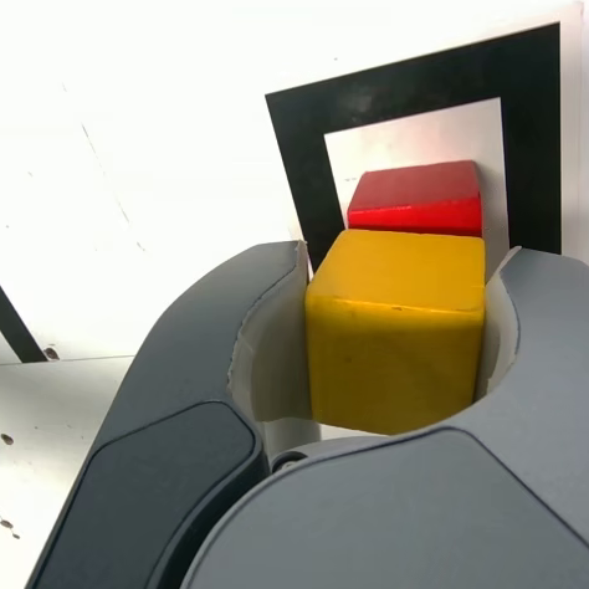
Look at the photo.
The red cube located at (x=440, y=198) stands 45 mm high.
